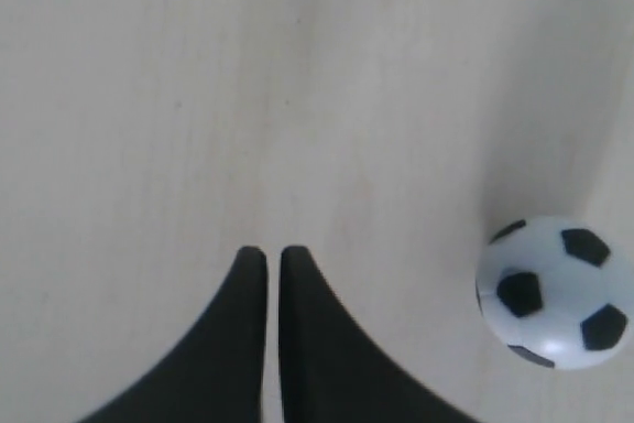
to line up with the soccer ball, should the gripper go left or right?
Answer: Right.
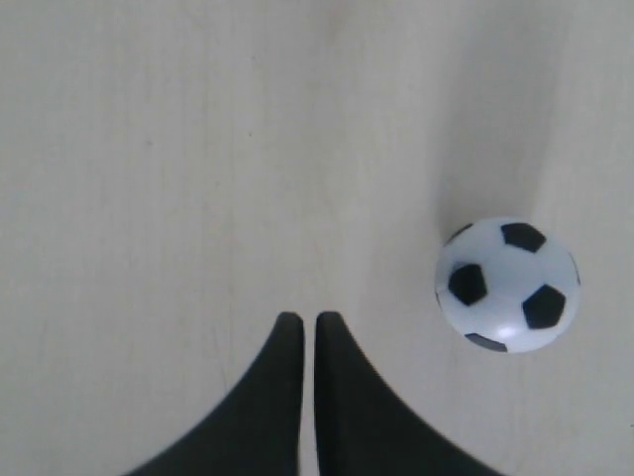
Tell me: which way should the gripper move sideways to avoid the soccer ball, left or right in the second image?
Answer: Left.
